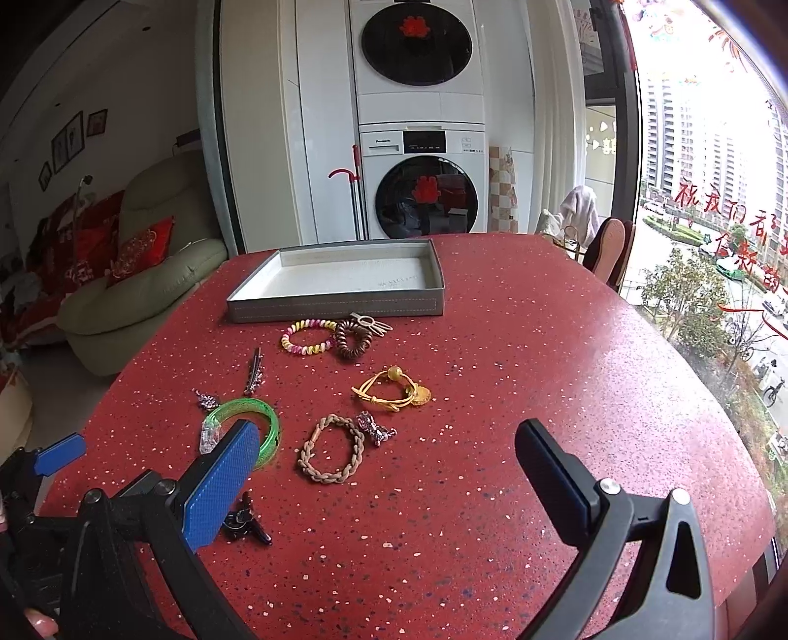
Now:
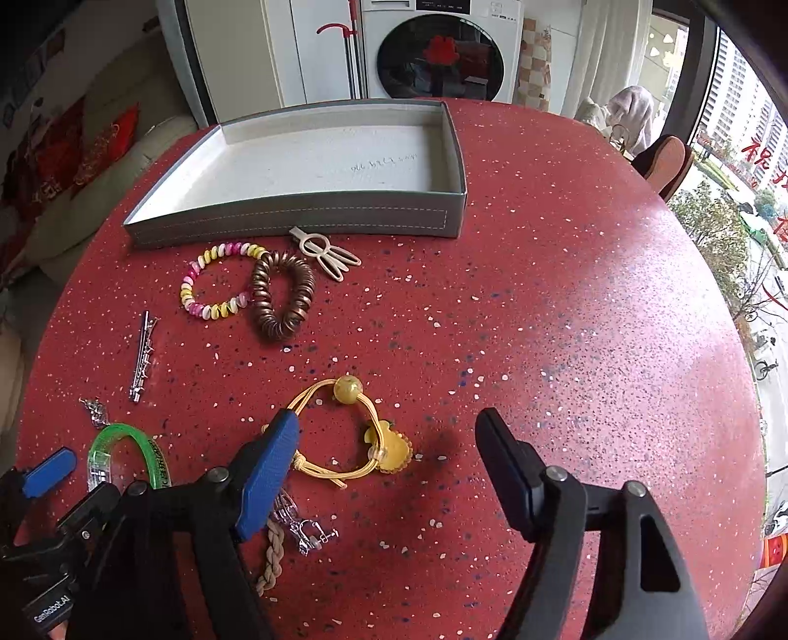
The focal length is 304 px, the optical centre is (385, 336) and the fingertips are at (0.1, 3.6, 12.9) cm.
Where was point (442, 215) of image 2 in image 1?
[433, 301]
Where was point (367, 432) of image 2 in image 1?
[406, 389]
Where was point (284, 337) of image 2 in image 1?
[356, 359]
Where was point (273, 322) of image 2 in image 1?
[351, 350]
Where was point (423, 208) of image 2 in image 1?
[421, 298]
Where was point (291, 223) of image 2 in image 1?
[347, 310]
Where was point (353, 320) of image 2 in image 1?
[392, 352]
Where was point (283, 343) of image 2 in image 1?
[355, 362]
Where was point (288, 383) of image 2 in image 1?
[361, 377]
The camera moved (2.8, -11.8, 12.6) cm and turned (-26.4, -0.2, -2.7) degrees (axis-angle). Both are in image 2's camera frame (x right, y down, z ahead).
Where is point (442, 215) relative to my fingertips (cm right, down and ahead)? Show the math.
Same point in image 1: (433, 301)
Lens distortion: too large to triangulate
Estimated depth ≈ 17.7 cm
Right of the camera ≈ 3.6 cm
Down from the camera ≈ -7.6 cm
From the fingertips = (right, down, depth) - fingertips = (3.6, -7.6, 17.7) - (0.1, 3.6, 12.9) = (3.5, -11.2, 4.8) cm
Between the fingers? no
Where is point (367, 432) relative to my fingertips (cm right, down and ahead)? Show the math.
Same point in image 1: (406, 389)
Lens distortion: small
Corrected for the turn = (406, 389) rotated by (26.4, 0.2, 2.7) degrees = (408, 247)
Disparity in y = 247 - 432 = -185 px
Pixels from centre = 247 - 336 = -89 px
Depth = (focal length * move down - pixels from centre * move ahead) / disparity = (304 * (-11.8) - (-89) * 12.6) / (-185) = (-3587.2 - (-1121.4)) / (-185) = -2465.8 / (-185) = 13.3 cm
Right of the camera ≈ -0.8 cm
Down from the camera ≈ 4.4 cm
From the fingertips = (right, down, depth) - fingertips = (-0.8, 4.4, 13.3) - (0.1, 3.6, 12.9) = (-0.9, 0.8, 0.4) cm
Between the fingers? yes
